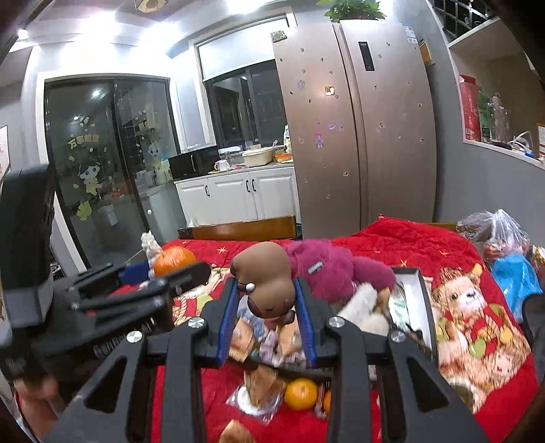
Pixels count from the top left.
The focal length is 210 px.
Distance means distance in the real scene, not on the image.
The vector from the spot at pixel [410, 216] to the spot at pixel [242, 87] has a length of 1.999m.
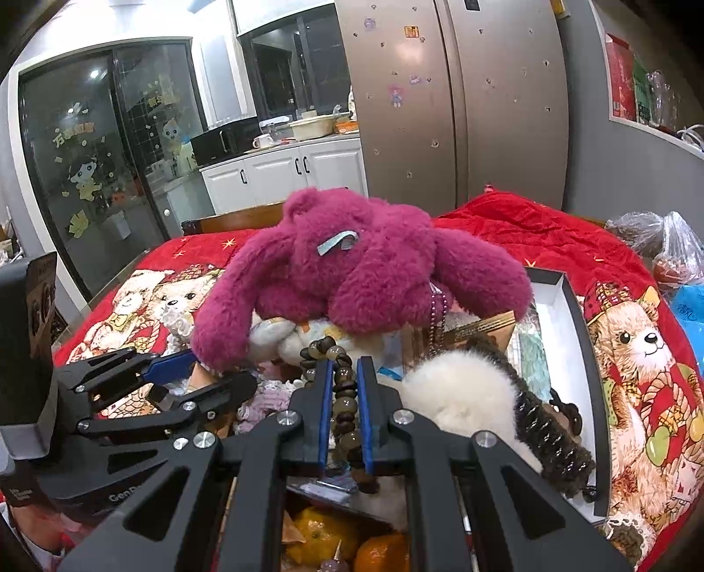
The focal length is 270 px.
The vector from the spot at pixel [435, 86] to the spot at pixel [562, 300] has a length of 0.980m.
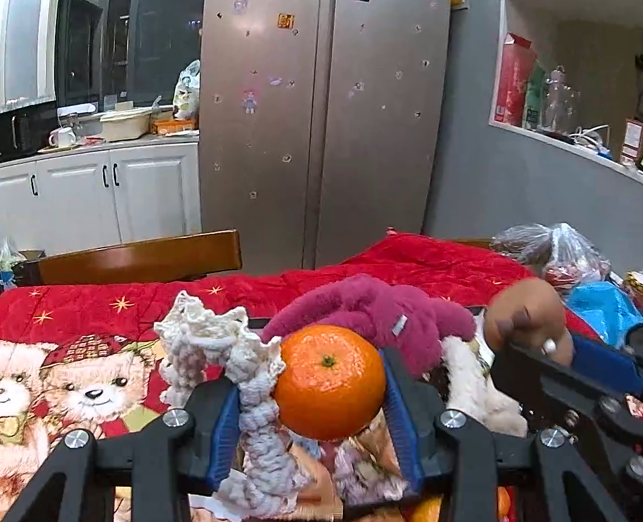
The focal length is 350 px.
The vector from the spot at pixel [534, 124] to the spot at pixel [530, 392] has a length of 1.086m.
